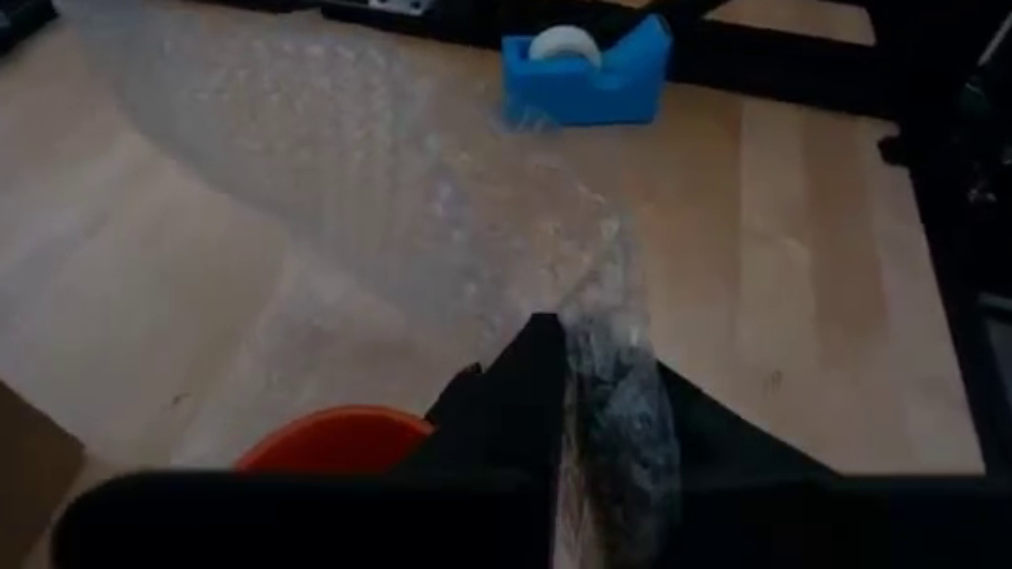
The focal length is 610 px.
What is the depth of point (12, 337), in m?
0.33
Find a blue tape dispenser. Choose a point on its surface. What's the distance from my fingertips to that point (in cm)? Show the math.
Where the fingertips would meet: pixel (562, 343), depth ≈ 11.0 cm
Blue tape dispenser: pixel (573, 83), depth ≈ 43.3 cm
Forward = object depth − fingertip depth = 43.3 − 11.0 = 32.3 cm
Right of the fingertips ≈ 3.8 cm
Down from the fingertips ≈ -12.8 cm
Straight-line distance = √(forward² + right² + down²) = √(32.3² + 3.8² + (-12.8)²) = 35.0 cm
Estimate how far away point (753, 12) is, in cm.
58.0
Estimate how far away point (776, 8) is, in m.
0.59
